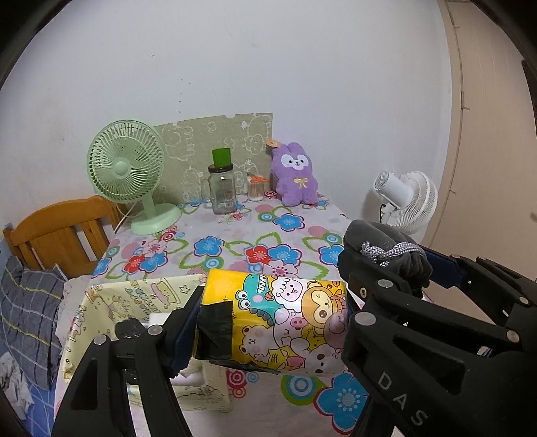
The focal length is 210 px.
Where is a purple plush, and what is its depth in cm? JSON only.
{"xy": [297, 185], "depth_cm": 61.1}
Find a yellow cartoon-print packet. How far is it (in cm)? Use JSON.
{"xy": [256, 322], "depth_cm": 9.1}
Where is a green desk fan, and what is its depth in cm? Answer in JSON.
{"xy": [126, 155], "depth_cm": 35.7}
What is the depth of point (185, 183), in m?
0.655
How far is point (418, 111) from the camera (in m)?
0.688
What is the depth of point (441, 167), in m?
0.910
